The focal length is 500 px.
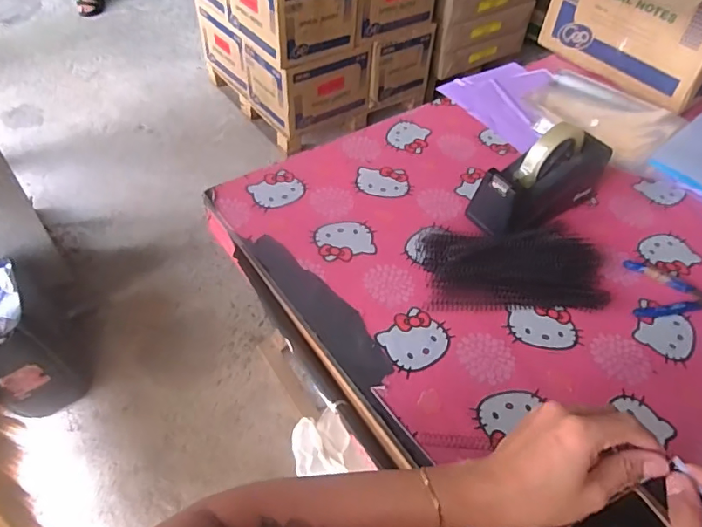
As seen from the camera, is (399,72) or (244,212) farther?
(399,72)

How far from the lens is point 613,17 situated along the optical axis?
0.98 meters

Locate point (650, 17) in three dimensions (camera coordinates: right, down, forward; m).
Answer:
(0.552, -0.455, 0.926)

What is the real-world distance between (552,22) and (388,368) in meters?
0.91

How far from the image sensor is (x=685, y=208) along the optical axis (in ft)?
2.59

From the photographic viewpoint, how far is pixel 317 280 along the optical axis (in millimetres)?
652

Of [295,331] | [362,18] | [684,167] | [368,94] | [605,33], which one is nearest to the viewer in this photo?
[295,331]

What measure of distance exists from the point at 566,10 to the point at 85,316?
1617 millimetres

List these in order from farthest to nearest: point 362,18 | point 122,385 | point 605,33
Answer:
point 362,18 → point 122,385 → point 605,33

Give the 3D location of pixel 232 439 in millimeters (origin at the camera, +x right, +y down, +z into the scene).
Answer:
(-338, 501, 1442)

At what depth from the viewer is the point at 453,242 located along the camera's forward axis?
68.5 centimetres

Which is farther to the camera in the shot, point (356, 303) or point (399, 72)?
point (399, 72)

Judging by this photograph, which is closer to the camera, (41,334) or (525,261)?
(525,261)

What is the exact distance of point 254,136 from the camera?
2.54 metres

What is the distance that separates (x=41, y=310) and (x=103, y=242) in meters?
0.64

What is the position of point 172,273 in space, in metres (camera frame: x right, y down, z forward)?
(-0.652, 0.037, 1.849)

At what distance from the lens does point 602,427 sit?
34.7 cm

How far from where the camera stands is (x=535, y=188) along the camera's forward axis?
70.2 centimetres

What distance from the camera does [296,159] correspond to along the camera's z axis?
0.82 m

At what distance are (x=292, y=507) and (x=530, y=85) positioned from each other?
2.993ft

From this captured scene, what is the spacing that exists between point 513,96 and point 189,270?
1.31m

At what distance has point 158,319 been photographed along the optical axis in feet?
5.60

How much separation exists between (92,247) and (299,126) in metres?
0.96
